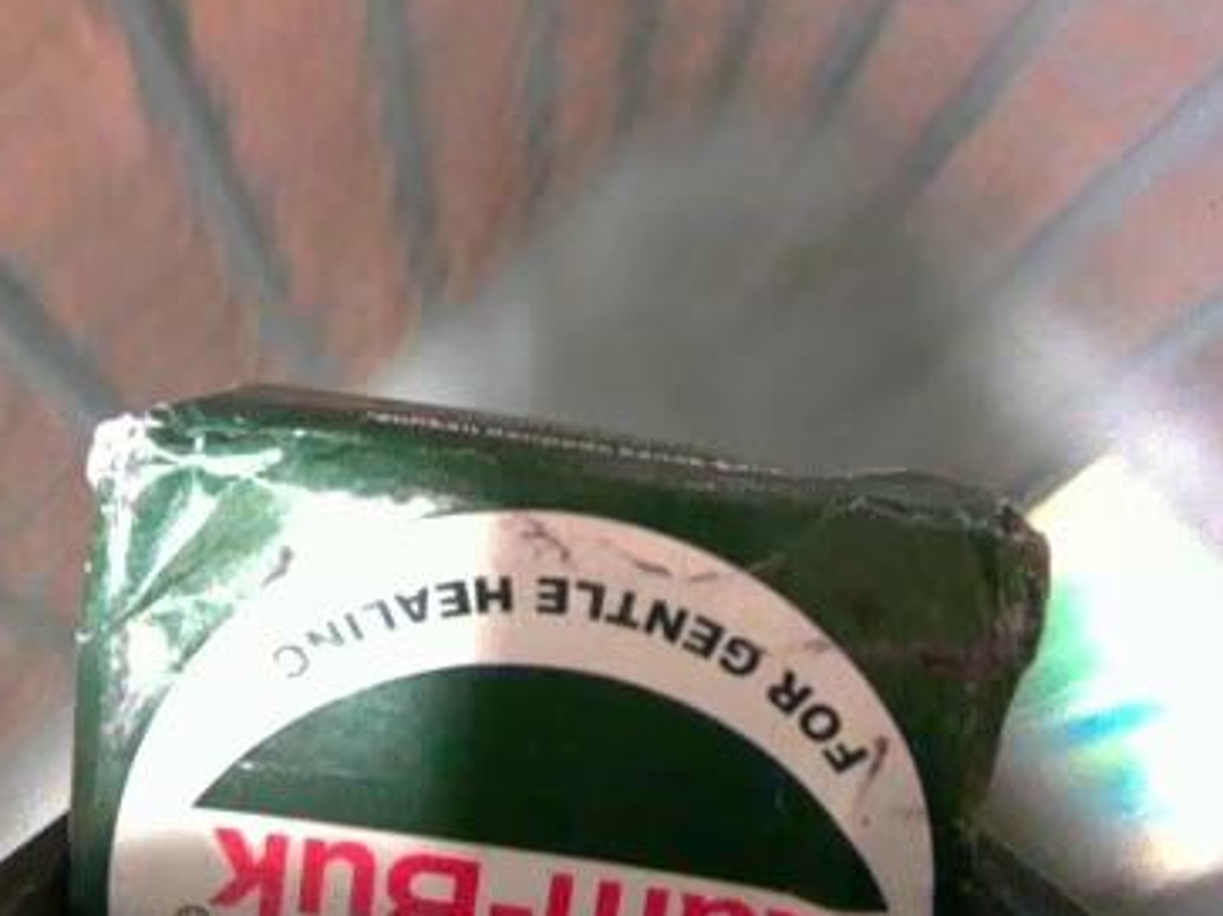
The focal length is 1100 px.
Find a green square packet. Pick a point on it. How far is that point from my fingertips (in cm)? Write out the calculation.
Where the fingertips would meet: at (472, 866), depth ≈ 9.5 cm
Green square packet: at (547, 692), depth ≈ 7.0 cm
Forward = object depth - fingertip depth = 7.0 - 9.5 = -2.5 cm
Right of the fingertips ≈ 0.5 cm
Down from the fingertips ≈ -2.0 cm
Distance = sqrt(forward^2 + right^2 + down^2) = sqrt((-2.5)^2 + 0.5^2 + (-2.0)^2) = 3.2 cm
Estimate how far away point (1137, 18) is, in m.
0.201
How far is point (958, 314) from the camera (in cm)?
28.2
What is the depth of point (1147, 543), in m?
0.277
